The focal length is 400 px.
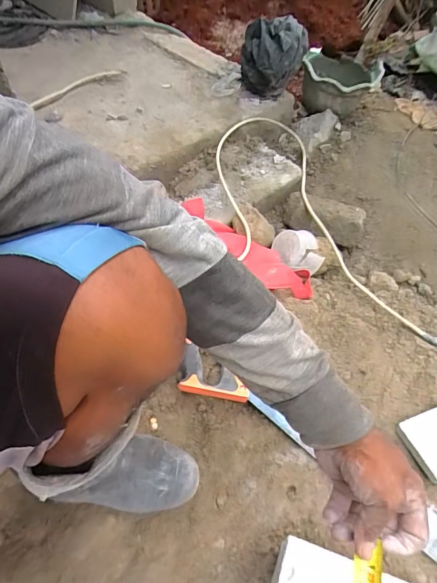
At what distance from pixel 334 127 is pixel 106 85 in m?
0.735

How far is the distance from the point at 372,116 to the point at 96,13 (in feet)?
3.632

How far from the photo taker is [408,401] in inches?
28.53

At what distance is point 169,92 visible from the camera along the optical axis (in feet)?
4.136

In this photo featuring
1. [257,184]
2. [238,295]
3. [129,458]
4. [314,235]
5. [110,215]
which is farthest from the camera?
[257,184]

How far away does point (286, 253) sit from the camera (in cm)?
93.8

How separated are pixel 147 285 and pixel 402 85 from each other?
1.564m

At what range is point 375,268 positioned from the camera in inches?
38.70

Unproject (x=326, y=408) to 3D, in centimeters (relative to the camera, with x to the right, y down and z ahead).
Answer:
(9.2, 9.9, 33.9)

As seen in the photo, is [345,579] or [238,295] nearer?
[238,295]

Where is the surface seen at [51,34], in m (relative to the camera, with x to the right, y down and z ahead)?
(-0.626, -0.966, 1.491)

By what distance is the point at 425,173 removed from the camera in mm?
1134

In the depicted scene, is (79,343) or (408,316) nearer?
(79,343)

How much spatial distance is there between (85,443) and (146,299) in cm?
13.7

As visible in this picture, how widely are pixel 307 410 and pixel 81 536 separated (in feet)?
1.293

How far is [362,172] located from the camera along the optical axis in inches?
44.67

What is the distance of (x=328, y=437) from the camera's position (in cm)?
34.9

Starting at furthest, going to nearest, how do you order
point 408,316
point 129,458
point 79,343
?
point 408,316 → point 129,458 → point 79,343

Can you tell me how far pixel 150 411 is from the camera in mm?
684

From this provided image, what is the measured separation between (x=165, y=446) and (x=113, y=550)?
0.146m

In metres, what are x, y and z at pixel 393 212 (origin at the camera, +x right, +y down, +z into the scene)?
(0.472, -0.213, 1.068)

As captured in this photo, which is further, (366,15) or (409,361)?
(366,15)

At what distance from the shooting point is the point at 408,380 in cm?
75.2
